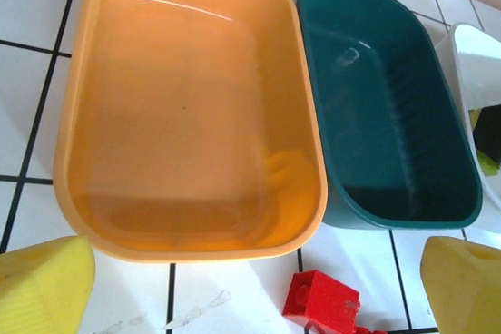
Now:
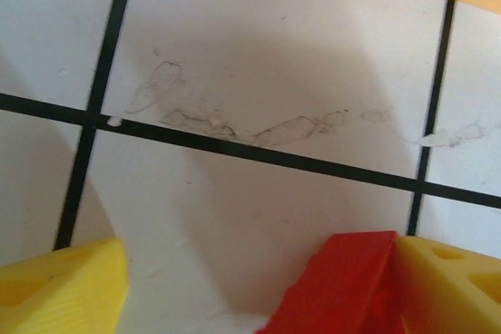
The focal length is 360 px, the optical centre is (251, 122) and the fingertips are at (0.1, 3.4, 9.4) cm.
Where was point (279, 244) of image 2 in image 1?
out of view
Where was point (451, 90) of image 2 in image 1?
[179, 292]
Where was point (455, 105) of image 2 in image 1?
[183, 301]
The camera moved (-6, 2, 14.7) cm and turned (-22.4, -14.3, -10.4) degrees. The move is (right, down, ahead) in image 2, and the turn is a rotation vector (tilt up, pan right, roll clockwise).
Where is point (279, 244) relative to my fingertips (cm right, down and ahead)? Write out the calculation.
In image 1: out of view, so can't triangulate
Estimated depth ≈ 10.3 cm
Right of the camera = (x − centre x) × depth / focal length = (279 − 251) × 10.3 / 360 = 0.8 cm
Down from the camera = (y − centre y) × depth / focal length = (244 − 122) × 10.3 / 360 = 3.5 cm
From the fingertips = (right, down, depth) − fingertips = (0.8, 3.5, 10.3) − (0.1, 3.4, 9.4) = (0.7, 0.1, 0.9) cm
Between the fingers? maybe
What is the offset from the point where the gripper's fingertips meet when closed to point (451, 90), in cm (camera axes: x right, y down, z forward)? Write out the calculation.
In image 1: (179, 292)
Lens distortion: small
Corrected for the turn = (179, 292) rotated by (22.4, 14.3, 10.4) degrees = (259, 132)
Shift in x = 259 − 451 = -192 px
Pixels from centre = 259 − 251 = 8 px
Depth = (focal length × move right − pixels from centre × move ahead) / shift = (360 × (-6) − 8 × 14.7) / (-192) = (-2160 − 117.6) / (-192) = -2277.6 / (-192) = 11.9 cm
Right of the camera = (x − centre x) × depth / focal length = (451 − 251) × 11.9 / 360 = 6.6 cm
Down from the camera = (y − centre y) × depth / focal length = (90 − 122) × 11.9 / 360 = -1.1 cm
From the fingertips = (right, down, depth) − fingertips = (6.6, -1.1, 11.9) − (0.1, 3.4, 9.4) = (6.5, -4.5, 2.5) cm
Between the fingers? no
